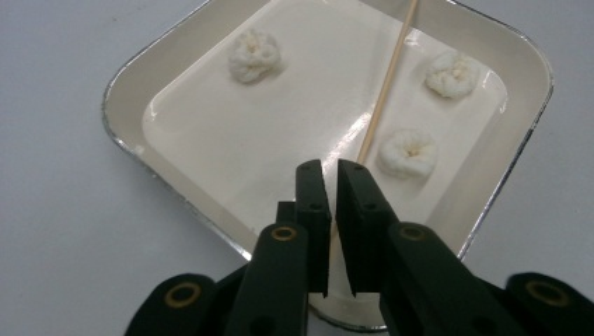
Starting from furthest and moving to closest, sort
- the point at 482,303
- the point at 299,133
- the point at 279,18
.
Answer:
the point at 279,18 > the point at 299,133 > the point at 482,303

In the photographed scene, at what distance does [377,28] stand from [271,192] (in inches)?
4.19

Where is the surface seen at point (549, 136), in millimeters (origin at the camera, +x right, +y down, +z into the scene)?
(114, -14, 137)

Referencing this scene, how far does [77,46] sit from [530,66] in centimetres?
22.3

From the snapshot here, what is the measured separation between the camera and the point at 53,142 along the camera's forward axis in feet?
0.447

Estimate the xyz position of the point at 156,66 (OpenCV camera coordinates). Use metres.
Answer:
(-0.064, -0.047, 0.138)

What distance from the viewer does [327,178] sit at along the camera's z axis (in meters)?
0.127

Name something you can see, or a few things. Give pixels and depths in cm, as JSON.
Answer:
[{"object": "thin wooden skewer", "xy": [388, 84], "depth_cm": 14.6}, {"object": "shallow silver-rimmed white tray", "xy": [132, 140], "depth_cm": 12.6}]

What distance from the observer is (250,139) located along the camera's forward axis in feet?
0.442

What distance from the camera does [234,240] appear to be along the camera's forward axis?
10.8cm

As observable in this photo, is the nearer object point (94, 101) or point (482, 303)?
point (482, 303)

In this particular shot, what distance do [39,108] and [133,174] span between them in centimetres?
6.3

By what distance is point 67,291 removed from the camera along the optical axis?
11.0 cm

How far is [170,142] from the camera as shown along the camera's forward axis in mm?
134

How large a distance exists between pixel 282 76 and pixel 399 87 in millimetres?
57

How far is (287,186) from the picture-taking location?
0.125 metres

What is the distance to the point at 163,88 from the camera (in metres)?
0.144

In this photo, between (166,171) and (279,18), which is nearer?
(166,171)
